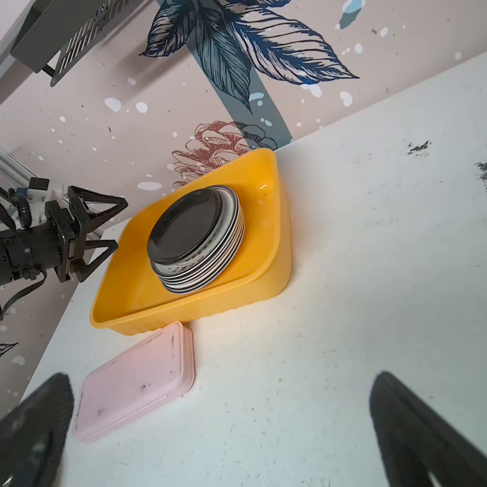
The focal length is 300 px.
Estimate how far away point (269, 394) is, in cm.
32.4
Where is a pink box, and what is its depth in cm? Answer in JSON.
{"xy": [147, 377], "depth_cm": 40.0}
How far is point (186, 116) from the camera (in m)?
0.618
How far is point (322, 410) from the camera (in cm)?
28.8
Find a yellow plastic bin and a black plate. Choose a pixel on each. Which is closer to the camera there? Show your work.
Yellow plastic bin: at (126, 284), depth ~ 57.5 cm
Black plate: at (183, 228), depth ~ 51.1 cm
Comparison: 51.1 < 57.5
Answer: black plate
